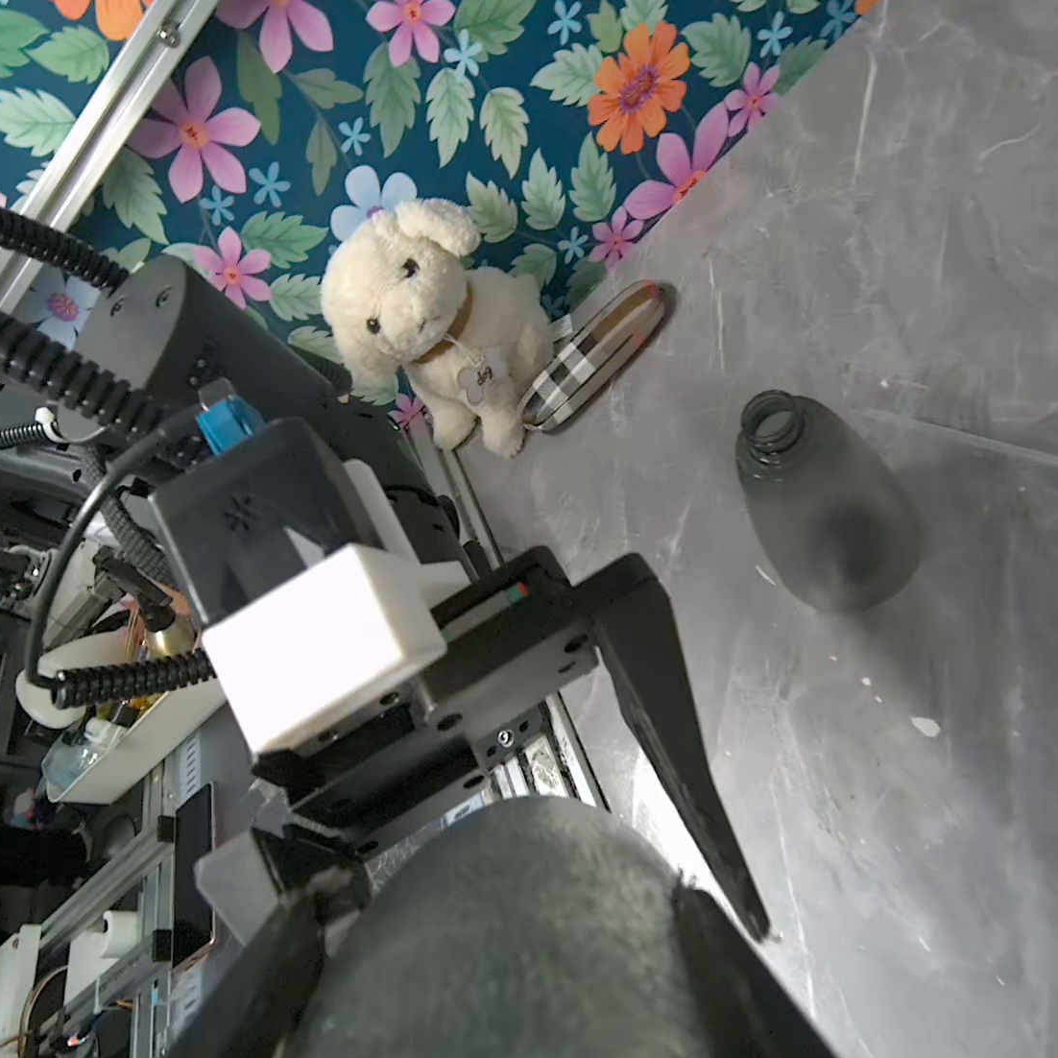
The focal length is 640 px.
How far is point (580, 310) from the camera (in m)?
0.654
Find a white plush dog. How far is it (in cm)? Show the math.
Location: (424, 318)
Endpoints: (354, 233), (520, 413)
Size in pixels = sqrt((520 - 354)**2 + (413 - 233)**2) = 245 px
Physical size ~ 20.7 cm
Depth = focal length * physical size / size in pixels = 640 * 20.7 / 245 = 54.1 cm
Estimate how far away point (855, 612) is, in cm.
39.5
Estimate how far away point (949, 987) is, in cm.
30.8
